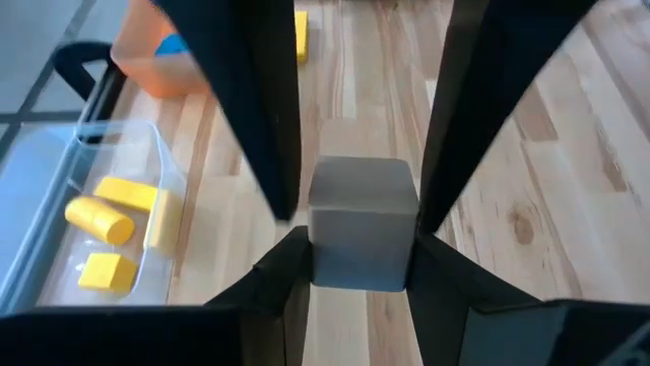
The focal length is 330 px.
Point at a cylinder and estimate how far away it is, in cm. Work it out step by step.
Pixel: (91, 215)
Edge pixels: (69, 203), (129, 237)
Size in the image = √((129 − 69)² + (237 − 203)²) = 69 px
Real size ≈ 6.5 cm
Distance from the camera = focal length × real size / size in the image = 330 × 6.5 / 69 = 31.1 cm
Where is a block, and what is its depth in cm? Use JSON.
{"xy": [362, 193], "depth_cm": 8.9}
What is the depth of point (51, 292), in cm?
31.6
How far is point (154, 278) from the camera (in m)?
0.287
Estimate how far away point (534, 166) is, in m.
0.341
